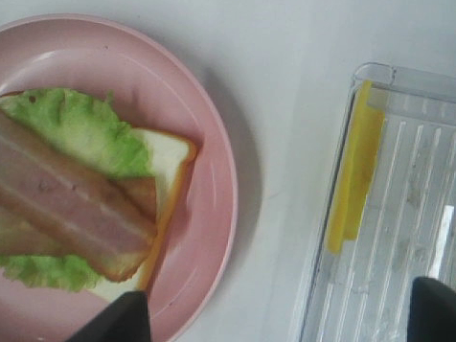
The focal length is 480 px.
- As the picture shows it, must the bacon strip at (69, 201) be moved right or left so that it lines up with the unmoving gripper?
- right
- With the lettuce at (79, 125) held fixed, is a leftward move what the gripper needs to line up with it?
- yes
- For moving the lettuce to the bacon strip, state the direction in the image: up or down.
- down
